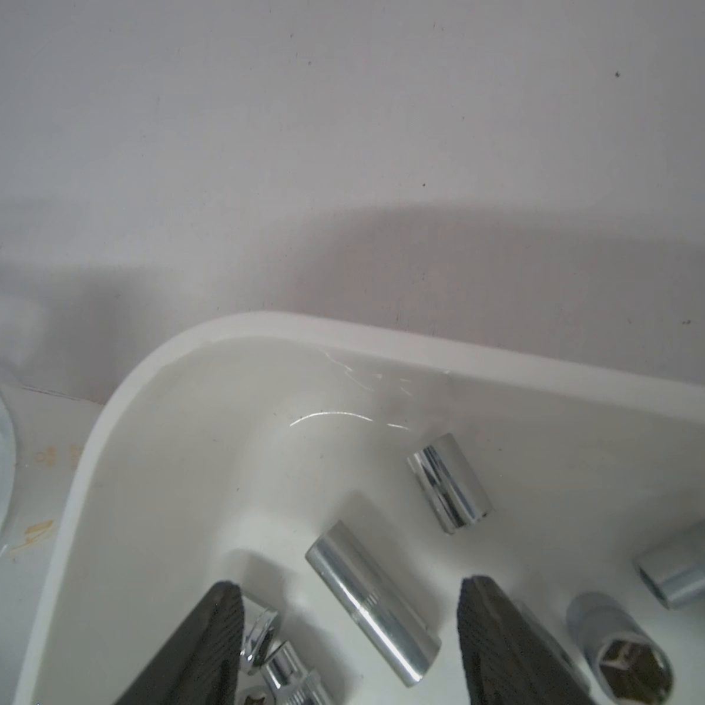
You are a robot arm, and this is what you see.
How much left-right adjustment before the fingers are lined up with the long socket at (373, 611)? Tell me briefly. For the long socket at (373, 611): 13 mm right.
From the gripper's perspective, how far above or below its aim is the long socket at (373, 611)? Tell me briefly. 31 mm down in the wrist view.
Looking down the gripper's axis, how far ahead of the tips is the long socket at (373, 611)? Tell me briefly. Looks like 16 mm.
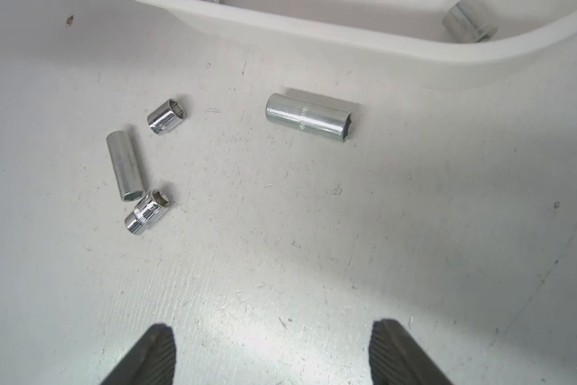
How much left-right adjustment before the fingers are lined up with the long socket at (308, 116)? Tell me briefly. For the long socket at (308, 116): 30 mm right.
From the gripper's perspective, how far above or below its aim is the long socket at (308, 116)? Tell me briefly. 22 mm up in the wrist view.
Looking down the gripper's axis, how far ahead of the tips is the long socket at (308, 116)? Tell me briefly. Looks like 104 mm.
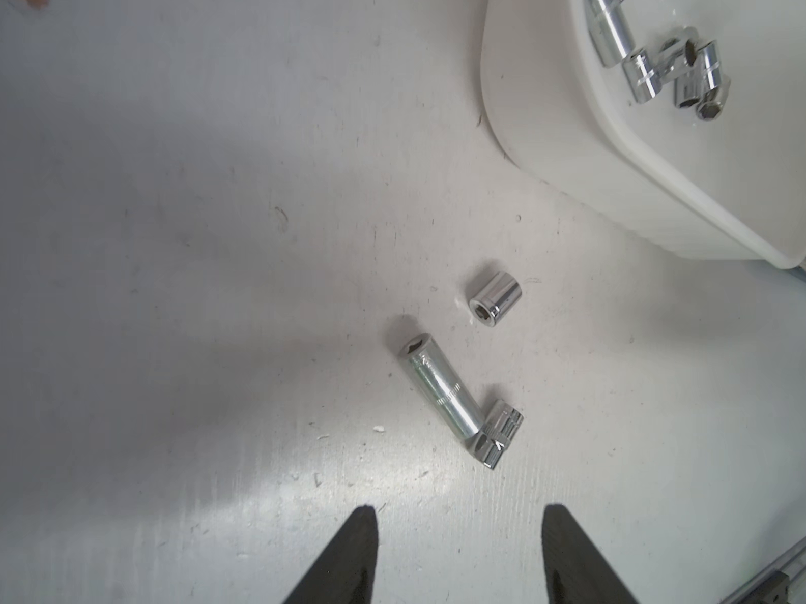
How much left-right adjustment before the fingers are lined up with the long socket at (440, 386)? Tell me briefly. For the long socket at (440, 386): 2 mm right.
Looking down the gripper's axis, how far ahead of the tips is the knurled short socket at (496, 437)? Tell me briefly. Looks like 63 mm.
